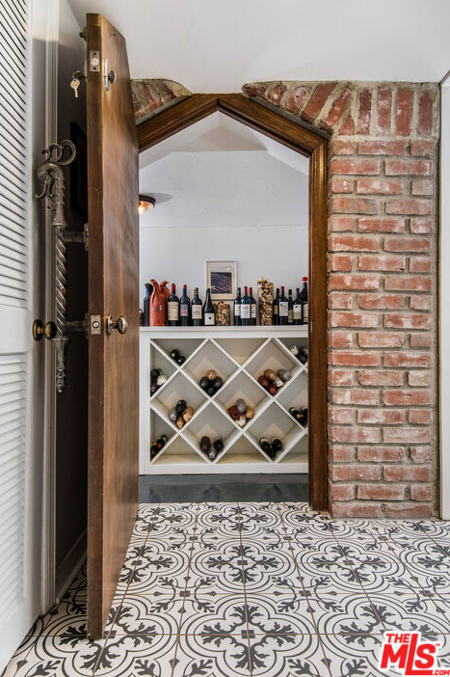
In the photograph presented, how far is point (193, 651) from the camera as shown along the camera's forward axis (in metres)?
1.06

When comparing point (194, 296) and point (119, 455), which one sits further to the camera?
point (194, 296)

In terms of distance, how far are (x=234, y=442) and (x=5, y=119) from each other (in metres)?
2.33

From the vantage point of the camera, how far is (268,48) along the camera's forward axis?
159 cm

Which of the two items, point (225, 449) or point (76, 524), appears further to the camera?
point (225, 449)

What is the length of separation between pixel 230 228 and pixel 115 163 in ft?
6.68

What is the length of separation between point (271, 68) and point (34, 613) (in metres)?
2.11

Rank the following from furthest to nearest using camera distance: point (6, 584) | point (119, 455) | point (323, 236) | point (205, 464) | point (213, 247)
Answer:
point (213, 247) > point (205, 464) > point (323, 236) > point (119, 455) > point (6, 584)

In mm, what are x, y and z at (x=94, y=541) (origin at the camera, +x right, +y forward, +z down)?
(-346, 1094, 540)

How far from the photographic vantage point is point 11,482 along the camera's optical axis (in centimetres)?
105

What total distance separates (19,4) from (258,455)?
268 centimetres

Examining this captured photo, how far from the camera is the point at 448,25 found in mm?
1486

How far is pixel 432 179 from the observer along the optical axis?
1.85m

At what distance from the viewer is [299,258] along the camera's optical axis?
3258 mm

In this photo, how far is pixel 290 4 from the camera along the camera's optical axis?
138 centimetres

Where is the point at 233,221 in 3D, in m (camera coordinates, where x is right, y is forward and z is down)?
(0.07, 3.18, -0.91)

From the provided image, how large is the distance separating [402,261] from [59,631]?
1.85 metres

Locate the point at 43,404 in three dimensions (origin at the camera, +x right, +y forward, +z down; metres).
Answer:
(-0.53, 1.21, 0.19)

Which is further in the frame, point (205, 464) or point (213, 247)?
point (213, 247)

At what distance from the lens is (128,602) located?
1263 mm

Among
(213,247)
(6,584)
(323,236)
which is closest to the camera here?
(6,584)

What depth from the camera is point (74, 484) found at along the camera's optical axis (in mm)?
1537

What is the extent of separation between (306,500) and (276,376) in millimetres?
1017
